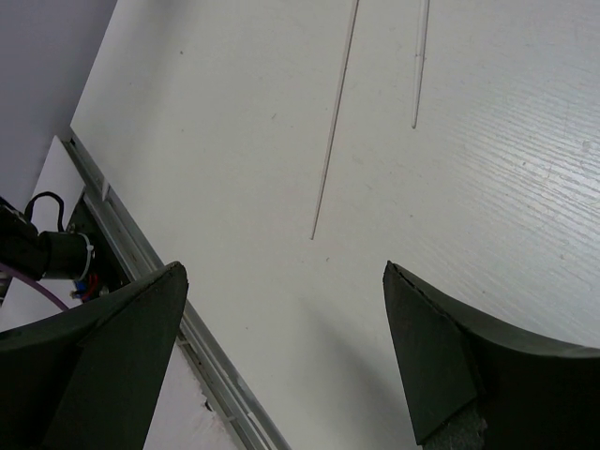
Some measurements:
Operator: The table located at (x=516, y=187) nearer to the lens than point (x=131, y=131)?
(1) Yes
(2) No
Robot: (1)
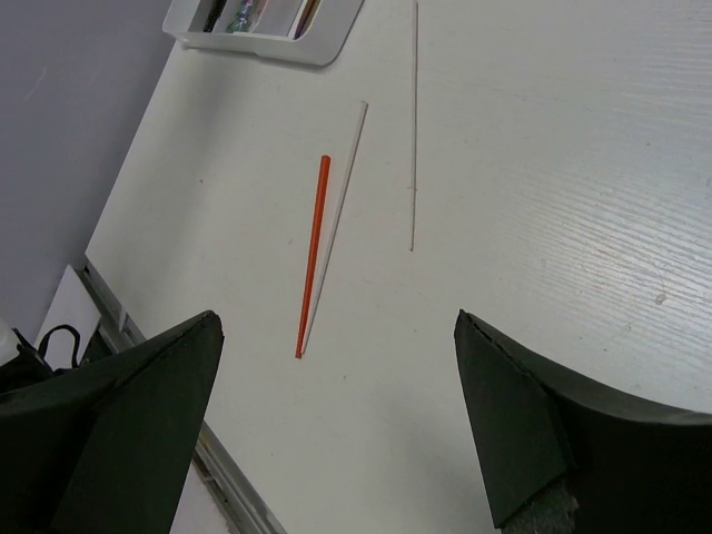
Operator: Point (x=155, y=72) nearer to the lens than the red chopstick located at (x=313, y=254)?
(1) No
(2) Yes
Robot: (1)
